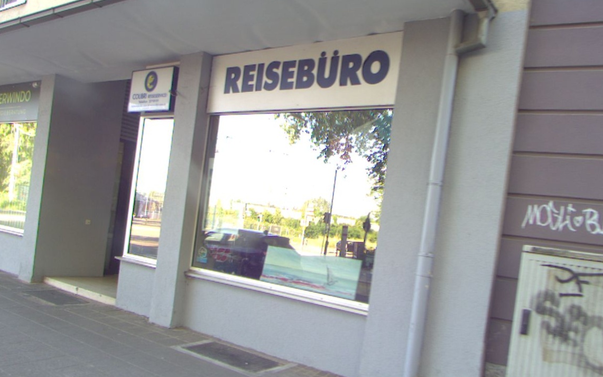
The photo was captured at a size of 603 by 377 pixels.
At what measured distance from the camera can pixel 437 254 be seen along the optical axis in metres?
4.20

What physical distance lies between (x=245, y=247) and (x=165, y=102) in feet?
12.1

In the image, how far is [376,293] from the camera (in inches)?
215

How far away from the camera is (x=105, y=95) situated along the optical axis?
8.98 m

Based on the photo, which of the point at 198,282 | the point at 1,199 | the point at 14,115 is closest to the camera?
the point at 198,282

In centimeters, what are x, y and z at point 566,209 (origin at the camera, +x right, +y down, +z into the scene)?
(196, 15, 383)

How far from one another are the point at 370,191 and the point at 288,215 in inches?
70.3

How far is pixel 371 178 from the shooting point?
415 inches

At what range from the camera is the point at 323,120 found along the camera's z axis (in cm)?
648

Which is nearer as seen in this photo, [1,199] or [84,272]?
[84,272]

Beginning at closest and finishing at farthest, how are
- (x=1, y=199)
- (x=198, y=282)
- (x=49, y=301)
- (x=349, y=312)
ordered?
(x=349, y=312) → (x=198, y=282) → (x=49, y=301) → (x=1, y=199)

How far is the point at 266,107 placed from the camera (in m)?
5.74

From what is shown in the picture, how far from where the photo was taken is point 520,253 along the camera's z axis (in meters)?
3.92

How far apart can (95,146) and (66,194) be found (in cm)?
94

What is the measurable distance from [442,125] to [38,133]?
6736mm

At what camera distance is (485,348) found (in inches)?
152

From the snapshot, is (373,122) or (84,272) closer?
(373,122)

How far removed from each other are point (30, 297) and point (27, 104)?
359 centimetres

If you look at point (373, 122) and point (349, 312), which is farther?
point (373, 122)

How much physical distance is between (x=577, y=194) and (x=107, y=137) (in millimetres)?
7491

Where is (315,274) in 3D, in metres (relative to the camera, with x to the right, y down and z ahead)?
(0.14, 0.85, 5.31)

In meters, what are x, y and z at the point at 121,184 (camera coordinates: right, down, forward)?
(-3.26, -0.05, 9.53)

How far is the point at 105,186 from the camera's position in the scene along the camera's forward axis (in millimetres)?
9014
